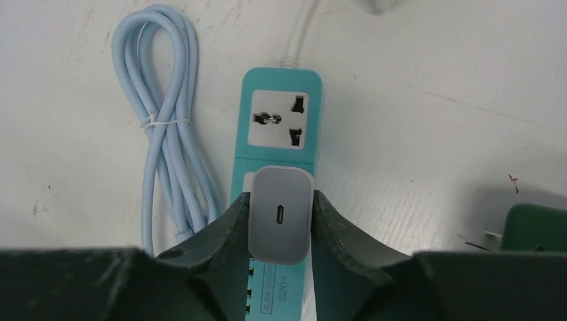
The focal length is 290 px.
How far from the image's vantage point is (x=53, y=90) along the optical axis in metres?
0.241

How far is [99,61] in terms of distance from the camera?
0.764 feet

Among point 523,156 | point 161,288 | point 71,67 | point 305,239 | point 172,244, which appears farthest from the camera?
point 71,67

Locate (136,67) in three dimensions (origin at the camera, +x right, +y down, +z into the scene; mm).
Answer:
(-102, -66, 197)

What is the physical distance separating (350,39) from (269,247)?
0.479 ft

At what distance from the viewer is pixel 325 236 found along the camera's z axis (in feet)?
0.307

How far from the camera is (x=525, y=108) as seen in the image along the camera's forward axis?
0.556ft

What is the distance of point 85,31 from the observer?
0.237 metres

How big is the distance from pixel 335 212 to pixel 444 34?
14.7cm

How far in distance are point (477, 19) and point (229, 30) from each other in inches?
6.43

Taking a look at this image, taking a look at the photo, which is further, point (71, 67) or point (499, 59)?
point (71, 67)

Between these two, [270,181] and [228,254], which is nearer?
[228,254]

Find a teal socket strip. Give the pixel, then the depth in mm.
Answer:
[277,127], 168 mm

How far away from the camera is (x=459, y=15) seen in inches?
7.04

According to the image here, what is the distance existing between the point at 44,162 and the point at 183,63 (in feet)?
0.506

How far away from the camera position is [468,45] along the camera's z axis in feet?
0.581

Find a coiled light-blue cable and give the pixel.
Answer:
[164,134]

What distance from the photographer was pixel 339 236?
0.289ft

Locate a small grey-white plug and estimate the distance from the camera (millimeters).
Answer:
(281, 214), 124 millimeters

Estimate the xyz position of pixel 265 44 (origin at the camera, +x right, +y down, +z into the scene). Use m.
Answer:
(-0.013, -0.084, 0.204)
